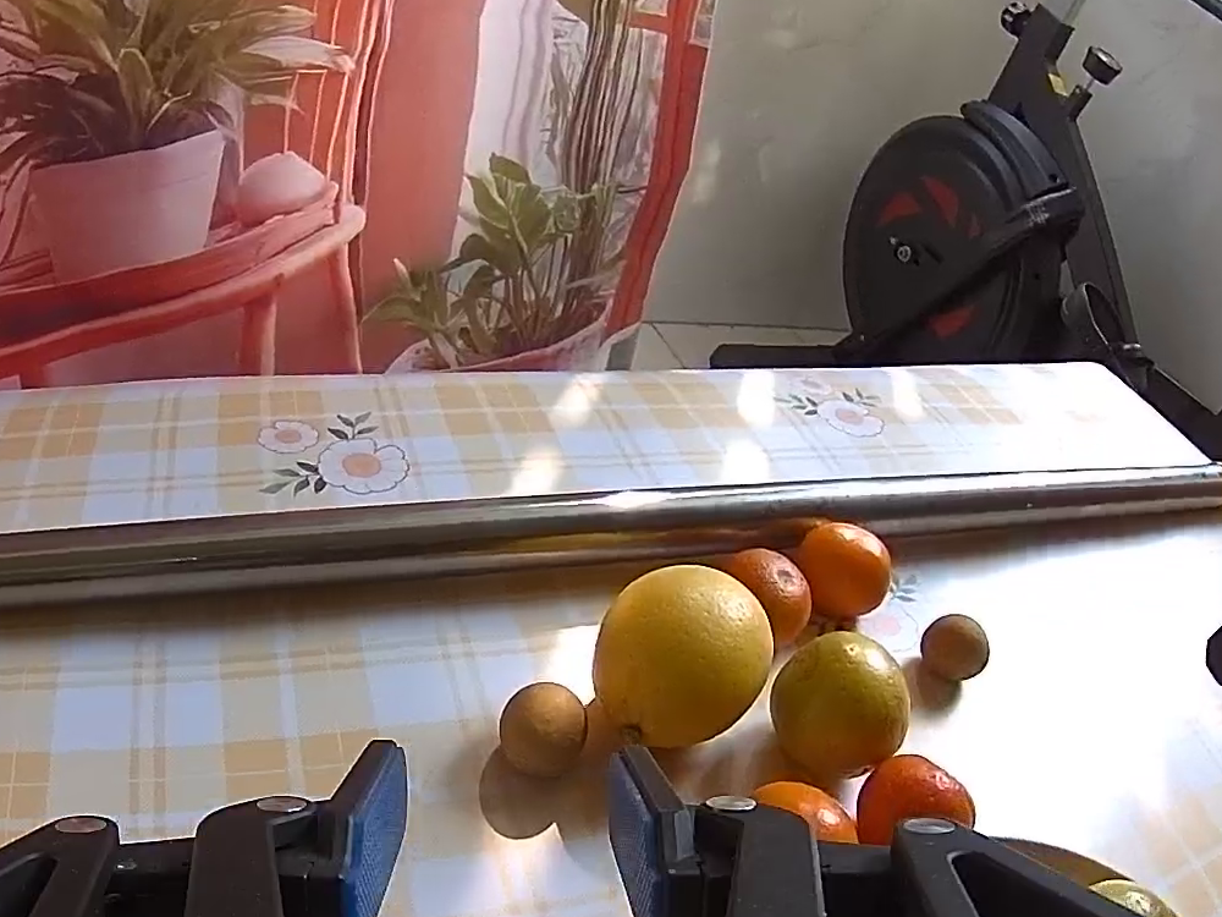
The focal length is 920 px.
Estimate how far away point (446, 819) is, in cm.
26.0
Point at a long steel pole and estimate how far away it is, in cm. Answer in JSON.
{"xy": [398, 543], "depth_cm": 31.5}
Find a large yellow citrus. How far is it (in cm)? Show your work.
Location: (682, 653)
Opposite edges: (623, 732), (736, 581)
Size in the image = sqrt((736 - 623)**2 + (732 - 581)**2) = 189 px
Real size ~ 5.8 cm
Distance from the camera = focal length * real size / size in the image = 920 * 5.8 / 189 = 28.2 cm
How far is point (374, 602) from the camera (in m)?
0.32
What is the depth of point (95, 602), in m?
0.30
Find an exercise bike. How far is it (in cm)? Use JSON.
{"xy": [1071, 210], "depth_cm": 96.2}
